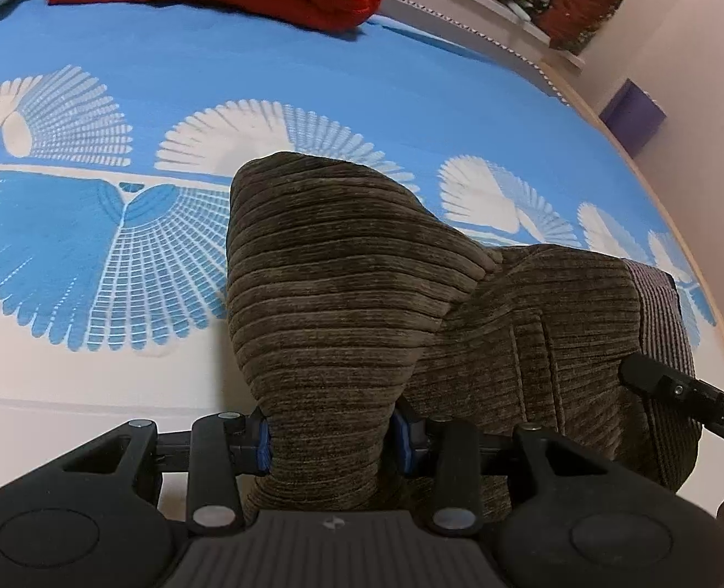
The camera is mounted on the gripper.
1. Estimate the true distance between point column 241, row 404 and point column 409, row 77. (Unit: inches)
Just about 24.6 in.
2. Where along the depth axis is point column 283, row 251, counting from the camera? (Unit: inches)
About 5.5 in from the camera.
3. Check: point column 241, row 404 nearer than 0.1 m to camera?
Nope
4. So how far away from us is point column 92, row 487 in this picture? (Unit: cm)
Point column 92, row 487 sits about 5.7 cm away.
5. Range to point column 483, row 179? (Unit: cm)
Close to 52.6 cm.
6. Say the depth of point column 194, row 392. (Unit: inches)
9.0 in from the camera.
